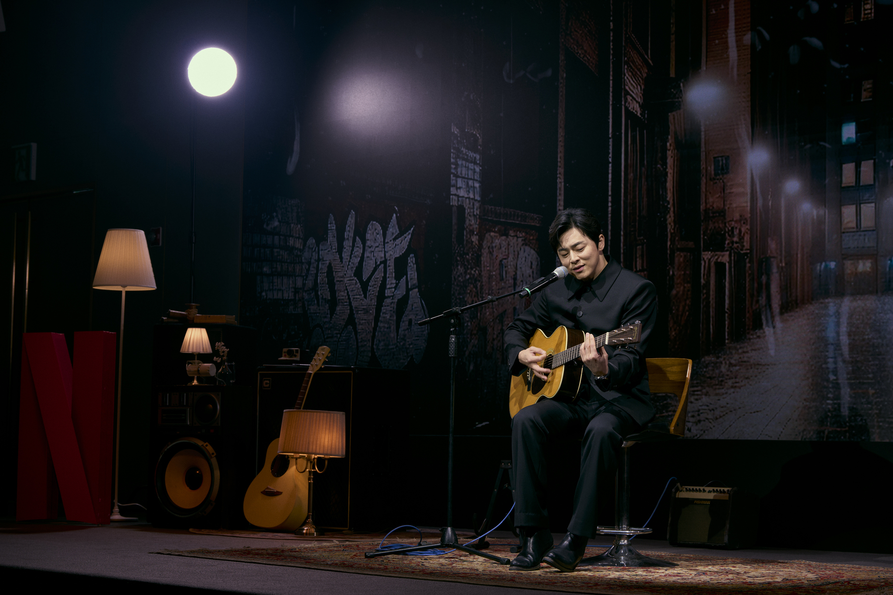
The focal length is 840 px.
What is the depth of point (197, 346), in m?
4.26
